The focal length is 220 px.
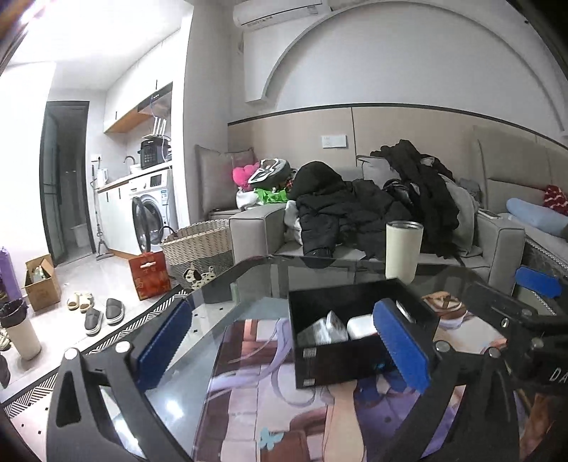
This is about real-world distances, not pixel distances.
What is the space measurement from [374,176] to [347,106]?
25.21 inches

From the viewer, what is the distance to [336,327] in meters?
0.26

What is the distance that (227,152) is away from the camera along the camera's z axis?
1487 mm

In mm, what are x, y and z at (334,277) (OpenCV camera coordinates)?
(132, 104, 535)

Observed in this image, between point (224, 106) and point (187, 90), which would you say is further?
point (224, 106)

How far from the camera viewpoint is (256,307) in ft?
1.32

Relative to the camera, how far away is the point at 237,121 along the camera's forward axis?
164.9cm

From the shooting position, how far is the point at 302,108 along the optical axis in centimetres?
142.5

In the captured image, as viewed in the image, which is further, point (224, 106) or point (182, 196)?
point (224, 106)

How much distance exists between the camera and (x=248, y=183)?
4.434 feet

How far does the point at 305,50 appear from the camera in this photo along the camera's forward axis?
50.85 inches

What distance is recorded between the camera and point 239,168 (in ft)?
4.68

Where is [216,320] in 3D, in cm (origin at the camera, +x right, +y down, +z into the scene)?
(-11.9, 14.9, 35.7)

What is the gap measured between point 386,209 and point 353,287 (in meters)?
0.70

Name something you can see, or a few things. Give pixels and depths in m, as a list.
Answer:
- cream tumbler (403, 251): 0.395 m
- wicker basket (198, 249): 1.097 m
- black open box (355, 359): 0.198 m

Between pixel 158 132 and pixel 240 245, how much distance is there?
1.46 m

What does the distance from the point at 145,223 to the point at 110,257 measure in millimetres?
1452

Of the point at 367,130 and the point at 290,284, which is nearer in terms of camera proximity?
the point at 290,284
